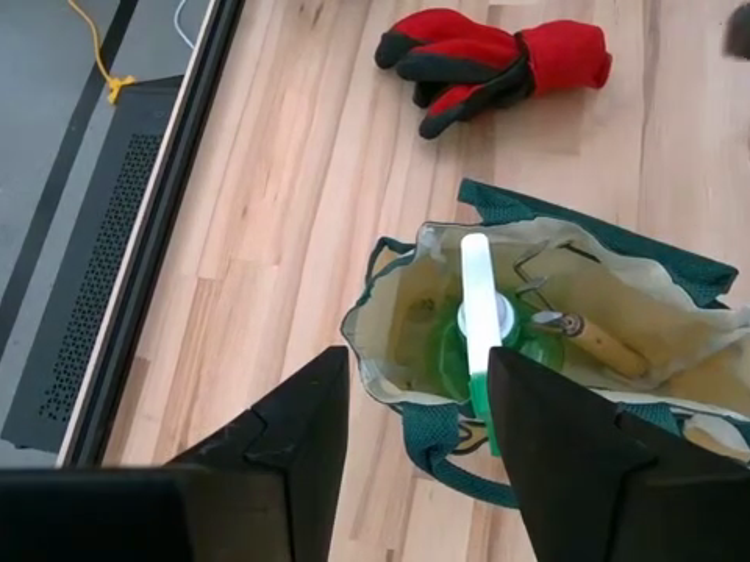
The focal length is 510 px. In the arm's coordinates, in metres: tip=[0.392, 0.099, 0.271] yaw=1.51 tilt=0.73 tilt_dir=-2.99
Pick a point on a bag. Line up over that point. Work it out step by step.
Bag: pixel (717, 392)
Going straight down, the gripper lands at: (452, 426)
Gap right in the picture ~ 0.122 m
Gap up in the picture ~ 0.014 m
Picture right, in the arm's axes = (cos(yaw), sin(yaw)) = (cos(1.51), sin(1.51)) = (0.061, 0.998)
Picture up, in the arm's axes = (-sin(yaw), cos(yaw)) = (-0.998, 0.061)
Move = gap right * picture right + gap up * picture up = 0.122 * (0.061, 0.998) + 0.014 * (-0.998, 0.061) = (-0.007, 0.123) m
Goal = tip + move = (0.392, 0.099) + (-0.007, 0.123) = (0.385, 0.222) m
Length of the move = sqrt((-0.007)**2 + 0.123**2) = 0.123 m
Lined up before moving (within 0.02 m)? 0.123 >= 0.02, so no
